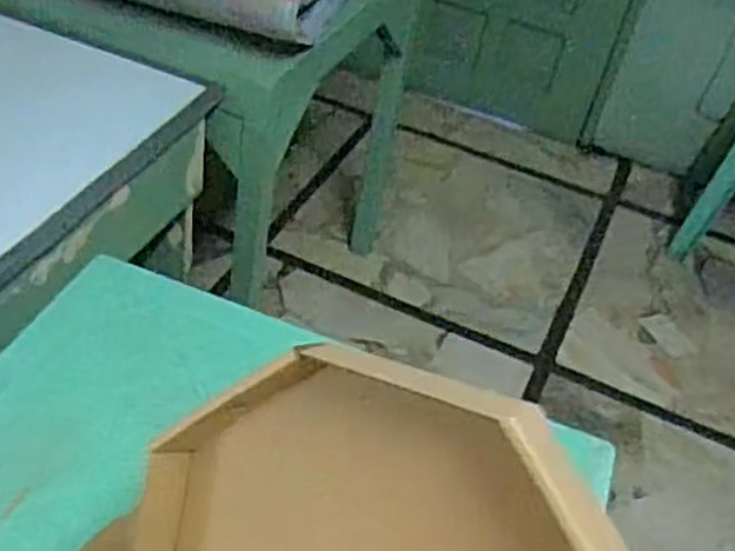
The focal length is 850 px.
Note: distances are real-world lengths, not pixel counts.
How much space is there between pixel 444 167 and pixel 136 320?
62.88 inches

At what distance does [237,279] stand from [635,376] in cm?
93.1

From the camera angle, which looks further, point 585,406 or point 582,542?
point 585,406

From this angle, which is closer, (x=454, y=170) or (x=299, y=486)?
(x=299, y=486)

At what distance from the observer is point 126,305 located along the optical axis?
866 mm

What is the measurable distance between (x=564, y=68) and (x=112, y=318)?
2.030 meters

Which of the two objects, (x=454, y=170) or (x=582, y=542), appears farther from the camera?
(x=454, y=170)

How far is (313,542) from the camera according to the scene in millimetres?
445

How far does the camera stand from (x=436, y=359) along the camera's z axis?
1.891 meters

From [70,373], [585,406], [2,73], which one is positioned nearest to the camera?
[70,373]

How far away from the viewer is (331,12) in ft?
4.634

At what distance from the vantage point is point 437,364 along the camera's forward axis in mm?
1890

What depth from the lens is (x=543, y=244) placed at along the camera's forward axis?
2285mm

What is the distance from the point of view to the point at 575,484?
367mm

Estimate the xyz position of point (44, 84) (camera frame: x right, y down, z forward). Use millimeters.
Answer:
(-476, -282, 1209)

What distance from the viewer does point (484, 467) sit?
38.6cm

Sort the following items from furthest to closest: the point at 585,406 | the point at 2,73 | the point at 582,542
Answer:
the point at 585,406 → the point at 2,73 → the point at 582,542

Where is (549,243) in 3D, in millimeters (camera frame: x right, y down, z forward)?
(464, -84, 2304)

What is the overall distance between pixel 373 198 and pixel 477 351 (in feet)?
1.632

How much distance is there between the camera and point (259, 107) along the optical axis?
1.280m

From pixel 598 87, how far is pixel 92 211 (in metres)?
1.878

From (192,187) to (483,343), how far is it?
0.869m

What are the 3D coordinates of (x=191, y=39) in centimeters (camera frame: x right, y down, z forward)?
(-26.7, -35.6, 126.5)
